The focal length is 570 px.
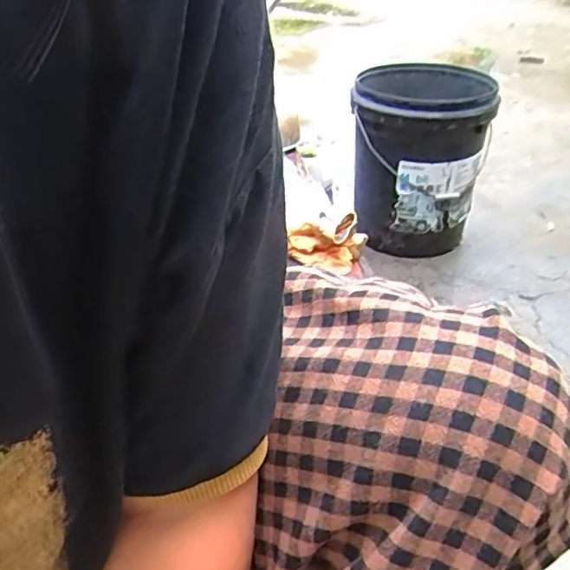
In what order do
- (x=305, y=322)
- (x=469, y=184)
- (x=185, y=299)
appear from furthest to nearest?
(x=469, y=184)
(x=305, y=322)
(x=185, y=299)

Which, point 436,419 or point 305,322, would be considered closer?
point 436,419

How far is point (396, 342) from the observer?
0.272 meters

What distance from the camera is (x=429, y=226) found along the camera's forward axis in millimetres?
1323

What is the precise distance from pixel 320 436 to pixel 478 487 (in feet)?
0.241

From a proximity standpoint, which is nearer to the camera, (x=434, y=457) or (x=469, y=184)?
(x=434, y=457)

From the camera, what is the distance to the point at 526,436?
0.237 m

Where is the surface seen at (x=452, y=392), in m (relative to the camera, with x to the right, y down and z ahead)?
(0.071, 0.046, 0.242)

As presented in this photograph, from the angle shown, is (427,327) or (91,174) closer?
(91,174)

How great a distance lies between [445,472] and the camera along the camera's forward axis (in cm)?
23.8

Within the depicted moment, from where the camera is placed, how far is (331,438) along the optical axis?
26.7 cm

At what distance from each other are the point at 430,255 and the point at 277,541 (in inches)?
45.06

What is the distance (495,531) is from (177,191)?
19.1 centimetres

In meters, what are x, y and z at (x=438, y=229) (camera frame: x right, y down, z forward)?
(0.357, -0.128, 1.320)

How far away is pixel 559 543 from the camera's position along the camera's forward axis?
0.276 metres

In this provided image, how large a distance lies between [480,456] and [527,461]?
0.020 meters

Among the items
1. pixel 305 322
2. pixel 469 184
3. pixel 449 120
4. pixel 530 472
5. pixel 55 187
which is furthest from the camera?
pixel 469 184

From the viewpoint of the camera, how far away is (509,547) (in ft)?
0.781

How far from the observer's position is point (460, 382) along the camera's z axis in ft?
0.799

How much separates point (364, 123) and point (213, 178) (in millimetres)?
1140

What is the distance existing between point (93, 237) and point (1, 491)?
0.089 metres

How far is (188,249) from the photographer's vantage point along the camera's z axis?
0.184 meters

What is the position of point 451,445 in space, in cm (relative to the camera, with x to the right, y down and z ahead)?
(7.0, 6.7, 23.7)
